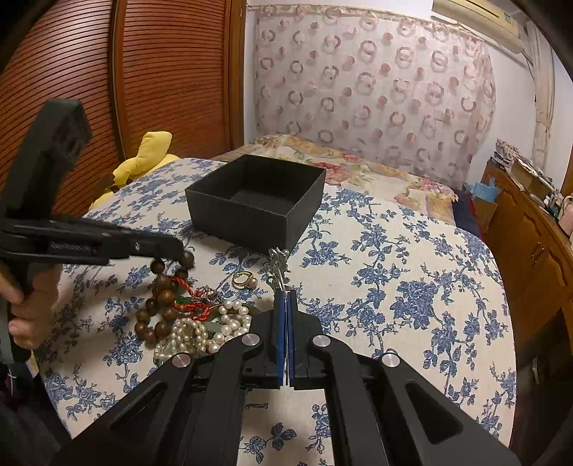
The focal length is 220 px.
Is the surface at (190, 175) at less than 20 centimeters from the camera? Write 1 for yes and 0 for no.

0

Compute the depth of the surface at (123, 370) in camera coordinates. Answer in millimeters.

about 123 millimeters

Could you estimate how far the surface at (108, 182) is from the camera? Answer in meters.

about 0.478 meters

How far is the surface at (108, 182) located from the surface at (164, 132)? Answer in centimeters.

about 24.7 centimeters

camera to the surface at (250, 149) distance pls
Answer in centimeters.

about 123.6 centimeters

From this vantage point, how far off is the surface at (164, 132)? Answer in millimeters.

about 585 millimeters

